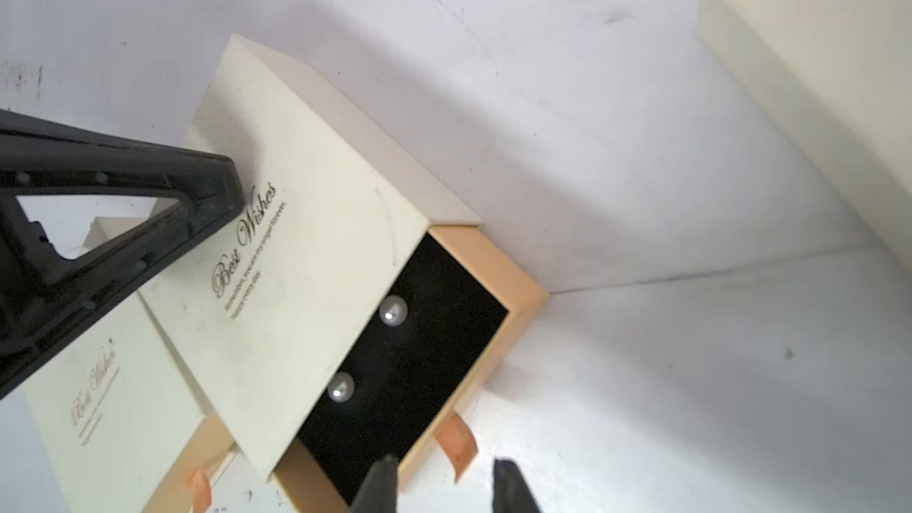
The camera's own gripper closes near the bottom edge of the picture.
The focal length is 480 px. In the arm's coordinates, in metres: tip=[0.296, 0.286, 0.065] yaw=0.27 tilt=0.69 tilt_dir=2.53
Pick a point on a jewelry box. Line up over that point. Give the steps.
Jewelry box: at (318, 223)
Where the gripper would land: (528, 415)
Offset right in the image ≈ -0.048 m
Offset up in the image ≈ 0.052 m
Image right, in the arm's axes = (cos(yaw), sin(yaw)) = (cos(0.27), sin(0.27)) = (0.964, 0.267)
Image up, in the arm's axes = (-sin(yaw), cos(yaw)) = (-0.267, 0.964)
Move = offset right · image right + offset up · image up = -0.048 · (0.964, 0.267) + 0.052 · (-0.267, 0.964) = (-0.060, 0.037) m
Goal = tip + move = (0.296, 0.286) + (-0.060, 0.037) = (0.236, 0.323) m
Length of the move = √((-0.060)² + 0.037²) = 0.070 m
Already lined up (within 0.02 m)? 0.070 ≥ 0.02, so no
